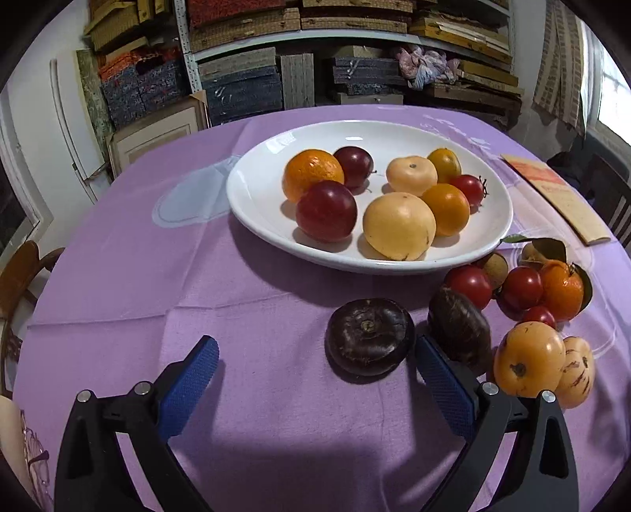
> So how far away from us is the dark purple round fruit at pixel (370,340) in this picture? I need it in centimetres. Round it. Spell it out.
Eleven centimetres
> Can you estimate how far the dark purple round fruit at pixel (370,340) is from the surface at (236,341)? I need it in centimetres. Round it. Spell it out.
Eight centimetres
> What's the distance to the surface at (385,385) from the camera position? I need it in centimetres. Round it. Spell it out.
Eleven centimetres
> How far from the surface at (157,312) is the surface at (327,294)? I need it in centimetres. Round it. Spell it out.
Thirteen centimetres
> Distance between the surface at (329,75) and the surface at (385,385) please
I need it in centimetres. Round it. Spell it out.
One hundred thirty-seven centimetres
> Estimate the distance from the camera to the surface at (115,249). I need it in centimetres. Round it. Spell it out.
Twenty-one centimetres
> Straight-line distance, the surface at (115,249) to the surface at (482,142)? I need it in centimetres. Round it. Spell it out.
Sixty centimetres
